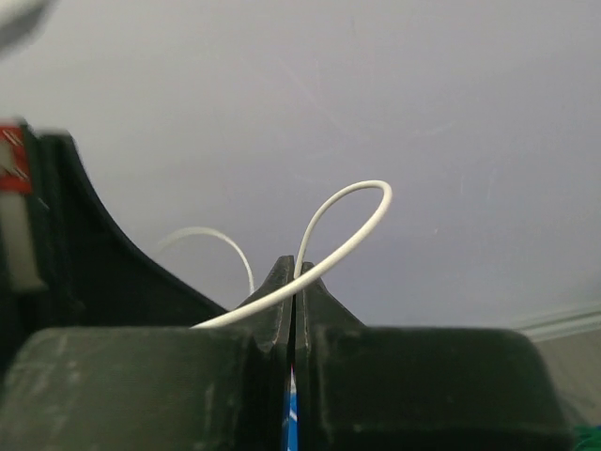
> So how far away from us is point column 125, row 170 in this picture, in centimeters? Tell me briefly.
Looking through the camera, point column 125, row 170 is about 38.6 cm away.
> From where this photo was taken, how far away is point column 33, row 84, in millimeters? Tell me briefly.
From the viewpoint of this photo, point column 33, row 84 is 337 mm away.
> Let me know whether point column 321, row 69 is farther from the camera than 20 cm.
Yes
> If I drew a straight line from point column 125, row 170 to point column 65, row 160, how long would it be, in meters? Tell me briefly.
The distance of point column 125, row 170 from point column 65, row 160 is about 0.293 m.
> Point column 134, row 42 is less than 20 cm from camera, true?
No
